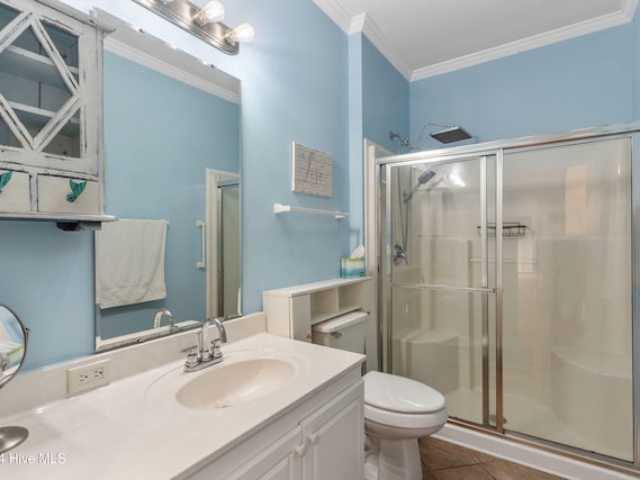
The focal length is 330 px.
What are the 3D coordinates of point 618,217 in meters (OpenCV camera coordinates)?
(1.70, -0.13, 1.87)

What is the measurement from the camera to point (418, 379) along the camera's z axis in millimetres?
2473

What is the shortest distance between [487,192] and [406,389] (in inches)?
52.6

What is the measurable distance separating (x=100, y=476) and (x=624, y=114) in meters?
3.29

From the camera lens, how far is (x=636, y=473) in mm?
1702

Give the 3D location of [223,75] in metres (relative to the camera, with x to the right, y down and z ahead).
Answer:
(-0.43, -0.73, 1.48)

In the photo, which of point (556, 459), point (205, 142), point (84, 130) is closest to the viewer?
point (84, 130)

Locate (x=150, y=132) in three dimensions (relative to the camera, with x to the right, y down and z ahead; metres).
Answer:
(-0.61, -0.39, 1.21)

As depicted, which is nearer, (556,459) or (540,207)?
(556,459)

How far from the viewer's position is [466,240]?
2290mm

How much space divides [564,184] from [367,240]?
130 cm

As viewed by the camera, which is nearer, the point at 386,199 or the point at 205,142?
the point at 205,142

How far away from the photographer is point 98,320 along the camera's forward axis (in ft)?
3.47

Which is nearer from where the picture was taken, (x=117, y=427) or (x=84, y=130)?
(x=117, y=427)

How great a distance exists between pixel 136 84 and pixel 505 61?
2769 mm

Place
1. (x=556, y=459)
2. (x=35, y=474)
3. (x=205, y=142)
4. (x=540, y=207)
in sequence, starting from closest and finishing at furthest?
1. (x=35, y=474)
2. (x=205, y=142)
3. (x=556, y=459)
4. (x=540, y=207)

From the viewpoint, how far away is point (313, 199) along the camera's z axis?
2030 millimetres

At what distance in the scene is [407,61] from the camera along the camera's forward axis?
9.38 feet

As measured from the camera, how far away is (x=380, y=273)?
2491mm

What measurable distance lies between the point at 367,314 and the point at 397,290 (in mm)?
451

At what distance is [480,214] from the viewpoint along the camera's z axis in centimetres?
221

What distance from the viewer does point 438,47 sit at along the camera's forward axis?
8.73 ft

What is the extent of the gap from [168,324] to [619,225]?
238cm
